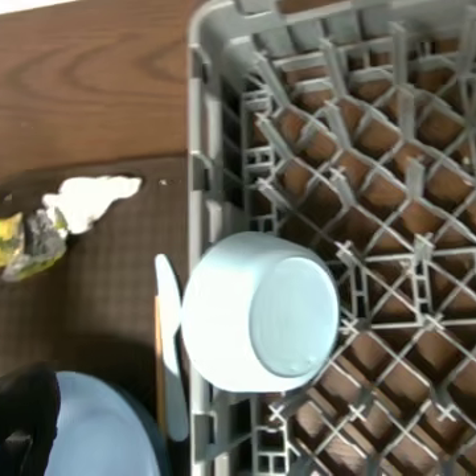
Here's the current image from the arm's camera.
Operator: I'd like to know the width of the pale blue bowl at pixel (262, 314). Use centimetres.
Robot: 11.0
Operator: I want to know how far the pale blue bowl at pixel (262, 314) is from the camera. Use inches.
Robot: 10.6
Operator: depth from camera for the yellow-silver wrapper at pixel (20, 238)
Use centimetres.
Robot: 46.5
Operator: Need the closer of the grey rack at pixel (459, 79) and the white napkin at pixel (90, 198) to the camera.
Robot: grey rack
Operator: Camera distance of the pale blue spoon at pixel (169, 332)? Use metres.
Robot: 0.402
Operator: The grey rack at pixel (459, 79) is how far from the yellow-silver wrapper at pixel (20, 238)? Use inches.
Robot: 18.5
